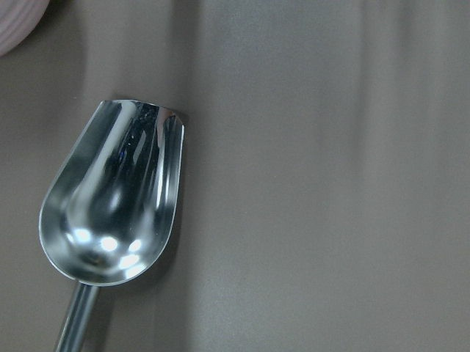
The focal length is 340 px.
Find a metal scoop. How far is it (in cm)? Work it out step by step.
Location: (109, 204)
Opposite edges: (46, 194), (159, 255)
Apparent size = √((159 − 46)² + (255 − 194)²) = 128 px
Actual size ≈ 9.6 cm
Distance from the camera = focal length × actual size ÷ apparent size = 340 × 9.6 ÷ 128 = 25.5 cm
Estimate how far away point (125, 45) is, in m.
0.289
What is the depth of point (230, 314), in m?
0.293
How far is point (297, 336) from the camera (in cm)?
29.4
